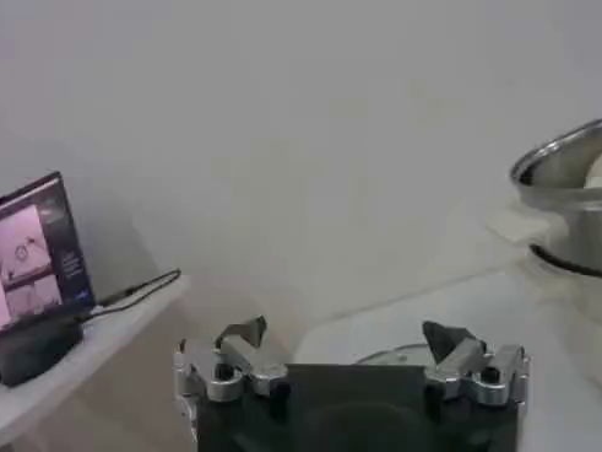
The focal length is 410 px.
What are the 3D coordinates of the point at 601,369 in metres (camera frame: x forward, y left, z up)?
(0.356, -0.279, -0.133)

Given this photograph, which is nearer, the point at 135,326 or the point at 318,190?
the point at 135,326

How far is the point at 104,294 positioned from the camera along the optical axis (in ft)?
3.021

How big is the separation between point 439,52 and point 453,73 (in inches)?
1.53

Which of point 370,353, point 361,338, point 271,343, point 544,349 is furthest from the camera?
point 271,343

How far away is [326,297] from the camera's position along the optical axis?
798mm

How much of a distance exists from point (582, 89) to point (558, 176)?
24.3cm

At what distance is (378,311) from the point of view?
751 millimetres

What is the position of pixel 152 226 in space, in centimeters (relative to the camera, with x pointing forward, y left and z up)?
(84.6, 30.1, -0.1)

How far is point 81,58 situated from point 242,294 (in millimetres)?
543

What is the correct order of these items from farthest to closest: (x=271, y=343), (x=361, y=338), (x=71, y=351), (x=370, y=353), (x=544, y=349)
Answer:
(x=271, y=343), (x=361, y=338), (x=370, y=353), (x=71, y=351), (x=544, y=349)

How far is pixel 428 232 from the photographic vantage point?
0.711 metres

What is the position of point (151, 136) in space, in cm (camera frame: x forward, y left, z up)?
(79.1, 28.5, 17.0)

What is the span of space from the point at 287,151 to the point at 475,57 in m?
0.344

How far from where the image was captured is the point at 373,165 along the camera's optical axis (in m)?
0.703

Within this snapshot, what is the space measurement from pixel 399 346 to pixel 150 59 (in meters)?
0.659

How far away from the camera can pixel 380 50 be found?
648 mm

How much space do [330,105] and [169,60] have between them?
0.997 ft

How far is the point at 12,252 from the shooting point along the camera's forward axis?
777 mm

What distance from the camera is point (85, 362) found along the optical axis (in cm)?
48.3

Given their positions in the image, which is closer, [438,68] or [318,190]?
[438,68]

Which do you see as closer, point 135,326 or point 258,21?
point 135,326

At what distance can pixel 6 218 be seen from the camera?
2.565 feet
